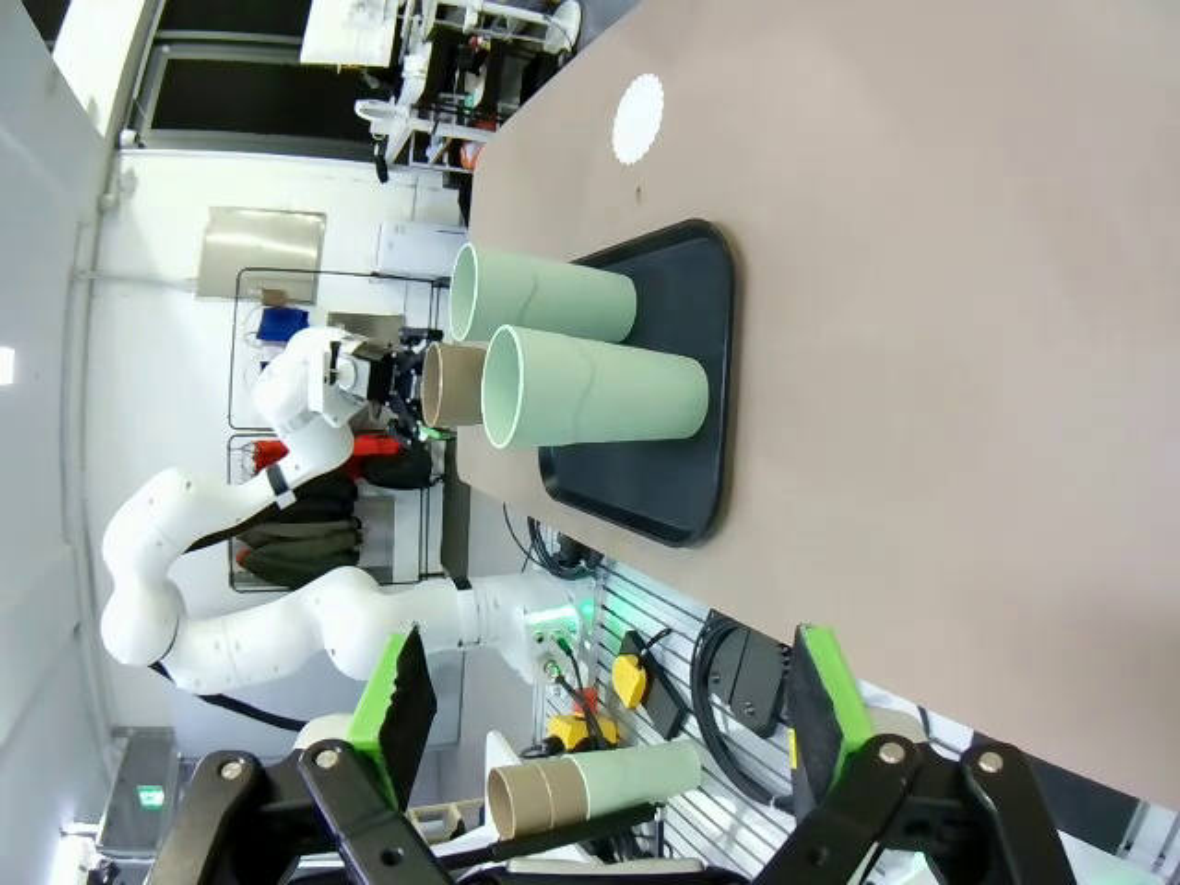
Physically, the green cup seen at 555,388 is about 17.2 centimeters in length.
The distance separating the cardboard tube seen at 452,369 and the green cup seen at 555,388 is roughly 21.4 centimeters.
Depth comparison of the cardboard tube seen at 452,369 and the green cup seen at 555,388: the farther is the cardboard tube.
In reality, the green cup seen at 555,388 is 7.2 centimeters wide.
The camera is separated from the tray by 57.5 centimeters.
